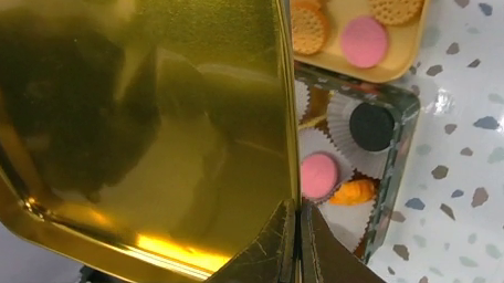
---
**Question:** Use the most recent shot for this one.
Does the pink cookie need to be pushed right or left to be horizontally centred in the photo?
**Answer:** Left.

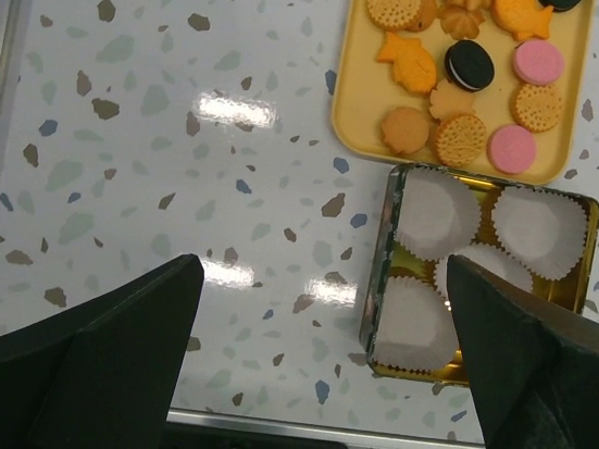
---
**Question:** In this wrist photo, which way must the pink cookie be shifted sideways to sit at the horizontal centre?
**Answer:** Left.

